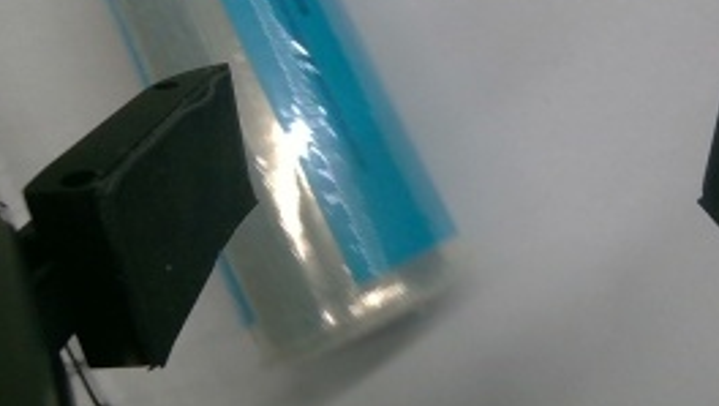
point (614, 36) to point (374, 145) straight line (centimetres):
11
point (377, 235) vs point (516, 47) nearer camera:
point (377, 235)
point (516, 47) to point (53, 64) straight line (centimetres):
15
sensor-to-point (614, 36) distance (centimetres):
19
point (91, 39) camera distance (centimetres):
20
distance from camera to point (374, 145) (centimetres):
14
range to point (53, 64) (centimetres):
19
